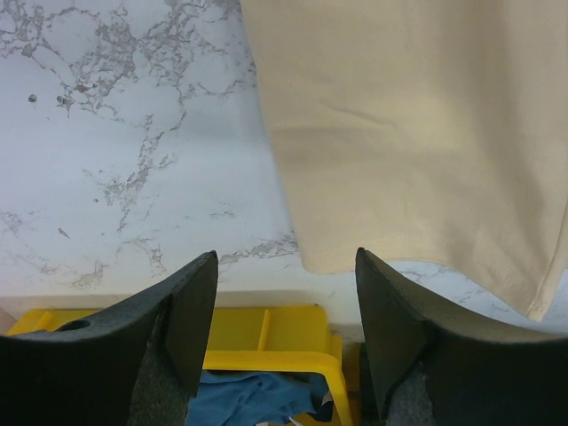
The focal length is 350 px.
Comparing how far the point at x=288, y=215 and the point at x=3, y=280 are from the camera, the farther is the point at x=3, y=280.
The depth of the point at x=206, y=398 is 29.9 cm.
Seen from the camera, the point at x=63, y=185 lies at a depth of 25.3 cm.
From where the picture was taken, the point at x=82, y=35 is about 17.8 cm away.
